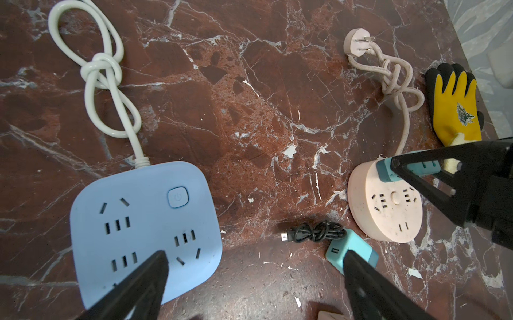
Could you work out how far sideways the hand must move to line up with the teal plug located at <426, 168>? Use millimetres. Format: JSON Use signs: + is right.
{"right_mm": 194}
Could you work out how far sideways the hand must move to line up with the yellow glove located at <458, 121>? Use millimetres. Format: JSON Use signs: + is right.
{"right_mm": 367}
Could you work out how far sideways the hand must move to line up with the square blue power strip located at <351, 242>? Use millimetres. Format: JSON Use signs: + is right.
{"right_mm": 108}
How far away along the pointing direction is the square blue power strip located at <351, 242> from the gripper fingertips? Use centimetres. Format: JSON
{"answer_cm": 7.7}
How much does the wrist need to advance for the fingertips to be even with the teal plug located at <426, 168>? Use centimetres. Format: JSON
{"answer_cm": 11.4}
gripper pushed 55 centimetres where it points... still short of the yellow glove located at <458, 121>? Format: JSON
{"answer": false}
